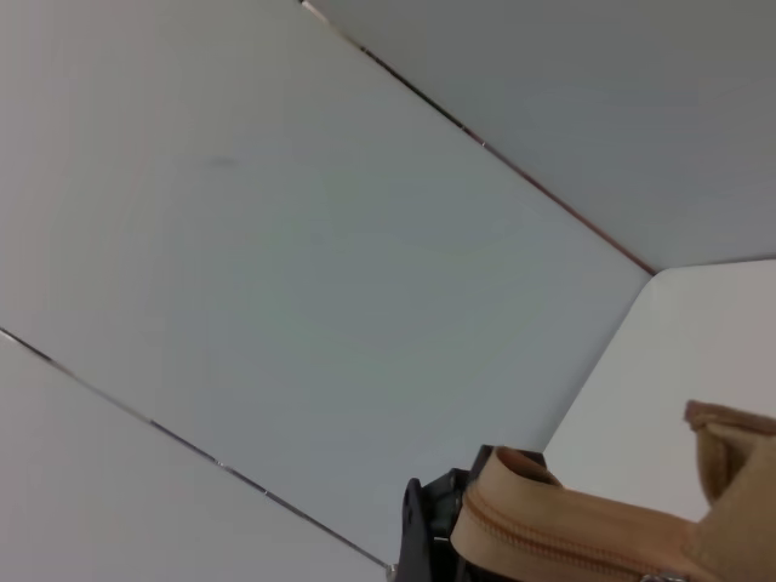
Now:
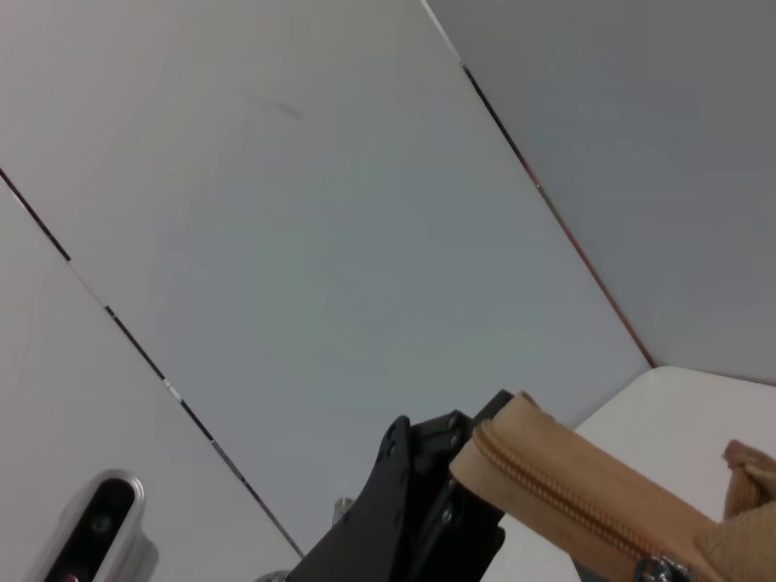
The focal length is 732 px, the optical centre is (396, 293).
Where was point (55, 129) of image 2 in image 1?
[14, 258]
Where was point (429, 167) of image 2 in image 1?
[376, 165]
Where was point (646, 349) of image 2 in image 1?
[643, 262]
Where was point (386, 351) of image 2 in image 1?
[396, 351]
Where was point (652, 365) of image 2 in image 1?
[652, 273]
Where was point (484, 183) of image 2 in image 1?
[433, 161]
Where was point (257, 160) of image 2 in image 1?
[212, 218]
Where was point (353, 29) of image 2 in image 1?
[256, 62]
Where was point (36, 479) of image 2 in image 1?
out of view
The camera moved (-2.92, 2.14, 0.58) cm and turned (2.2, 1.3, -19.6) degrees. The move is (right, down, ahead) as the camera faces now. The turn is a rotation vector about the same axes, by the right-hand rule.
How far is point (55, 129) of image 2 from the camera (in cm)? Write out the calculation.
In image 1: (14, 258)
Lens distortion: small
With the camera's turn undone = (14, 258) rotated by (-2.2, -1.3, 19.6) degrees = (24, 156)
Parallax in x = 24 − 55 = -31 px
Pixels from centre = 24 − 396 = -372 px
Depth = (focal length × move right − pixels from centre × move ahead) ÷ parallax = (732 × (-2.92) − (-372) × 0.58) ÷ (-31) = (-2137.44 − (-215.76)) ÷ (-31) = -1921.68 ÷ (-31) = 62.0 cm
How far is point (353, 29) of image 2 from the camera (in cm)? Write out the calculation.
In image 1: (256, 62)
Lens distortion: small
With the camera's turn undone = (256, 62) rotated by (-2.2, -1.3, 19.6) degrees = (321, 55)
Parallax in x = 321 − 353 = -32 px
Pixels from centre = 321 − 396 = -75 px
Depth = (focal length × move right − pixels from centre × move ahead) ÷ parallax = (732 × (-2.92) − (-75) × 0.58) ÷ (-32) = (-2137.44 − (-43.5)) ÷ (-32) = -2093.94 ÷ (-32) = 65.4 cm
